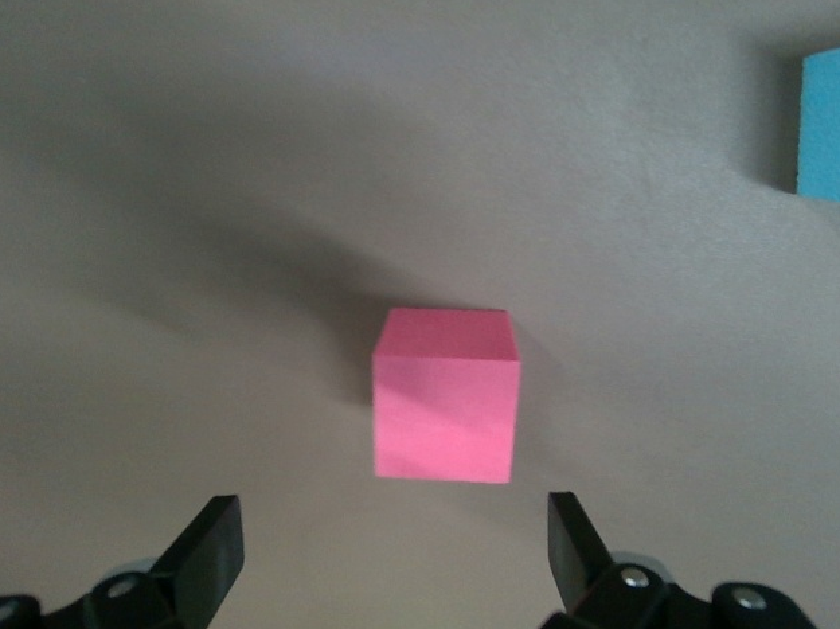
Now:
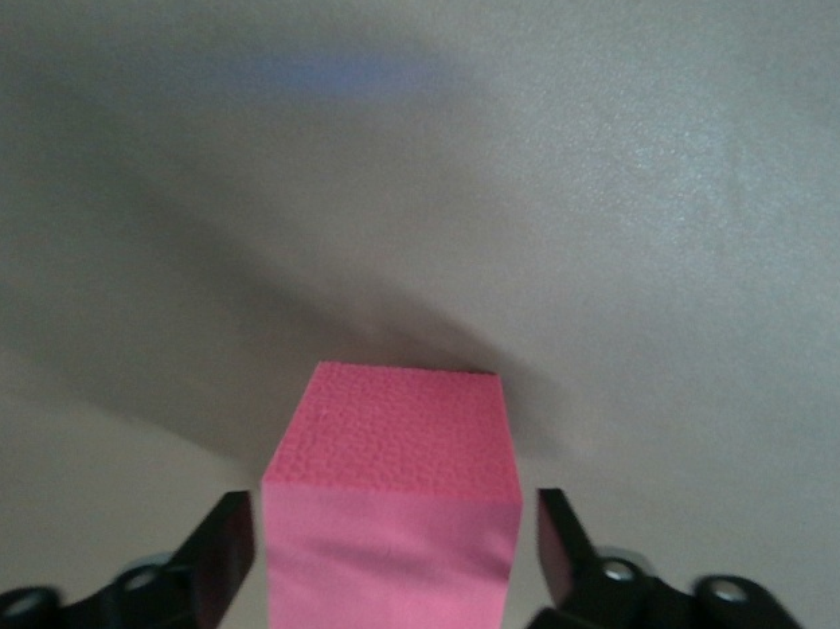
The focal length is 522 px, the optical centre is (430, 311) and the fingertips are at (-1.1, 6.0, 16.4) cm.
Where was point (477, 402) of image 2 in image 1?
[494, 323]
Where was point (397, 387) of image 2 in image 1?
[444, 318]
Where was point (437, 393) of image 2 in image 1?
[469, 320]
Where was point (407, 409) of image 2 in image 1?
[452, 327]
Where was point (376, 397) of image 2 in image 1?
[432, 322]
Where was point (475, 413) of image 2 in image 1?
[492, 331]
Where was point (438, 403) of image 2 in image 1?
[470, 324]
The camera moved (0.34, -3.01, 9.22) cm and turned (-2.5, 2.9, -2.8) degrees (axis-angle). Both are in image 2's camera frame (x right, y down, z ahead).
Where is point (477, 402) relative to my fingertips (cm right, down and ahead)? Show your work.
Match in image 1: (494, 323)
Lens distortion: small
With the camera's turn undone = (494, 323) rotated by (2.5, -2.9, 2.8) degrees = (467, 303)
Parallax in y = 303 - 402 = -99 px
Pixels from centre = 303 - 311 = -8 px
Depth = (focal length · move down - pixels from centre · move ahead) / parallax = (522 · (-3.01) - (-8) · 9.22) / (-99) = (-1571.22 - (-73.76)) / (-99) = -1497.46 / (-99) = 15.1 cm
Right of the camera = (x - centre x) · depth / focal length = (477 - 430) · 15.1 / 522 = 1.4 cm
Down from the camera = (y - centre y) · depth / focal length = (402 - 311) · 15.1 / 522 = 2.6 cm
From the fingertips = (right, down, depth) - fingertips = (1.4, 2.6, 15.1) - (-1.1, 6.0, 16.4) = (2.5, -3.4, -1.3) cm
Between the fingers? no
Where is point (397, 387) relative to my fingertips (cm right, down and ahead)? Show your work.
Match in image 1: (444, 318)
Lens distortion: small
With the camera's turn undone = (444, 318) rotated by (2.5, -2.9, 2.8) degrees = (418, 295)
Parallax in y = 295 - 387 = -92 px
Pixels from centre = 295 - 311 = -16 px
Depth = (focal length · move down - pixels from centre · move ahead) / parallax = (522 · (-3.01) - (-16) · 9.22) / (-92) = (-1571.22 - (-147.52)) / (-92) = -1423.7 / (-92) = 15.5 cm
Right of the camera = (x - centre x) · depth / focal length = (397 - 430) · 15.5 / 522 = -1.0 cm
Down from the camera = (y - centre y) · depth / focal length = (387 - 311) · 15.5 / 522 = 2.3 cm
From the fingertips = (right, down, depth) - fingertips = (-1.0, 2.3, 15.5) - (-1.1, 6.0, 16.4) = (0.1, -3.7, -0.9) cm
Between the fingers? no
